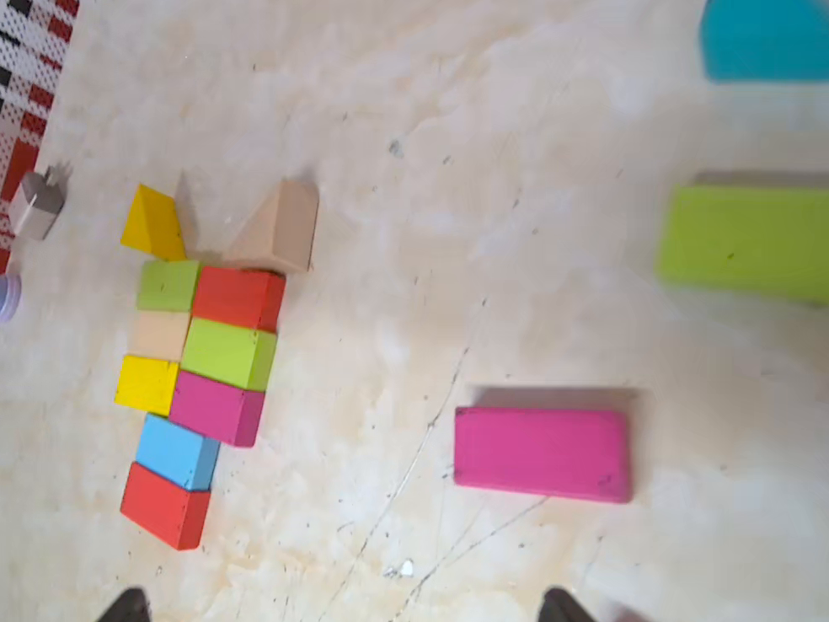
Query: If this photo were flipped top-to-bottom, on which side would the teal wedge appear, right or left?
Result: right
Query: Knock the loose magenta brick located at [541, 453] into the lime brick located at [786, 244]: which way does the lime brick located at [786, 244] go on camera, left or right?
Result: right
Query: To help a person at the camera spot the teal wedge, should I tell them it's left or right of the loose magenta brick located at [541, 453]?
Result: right
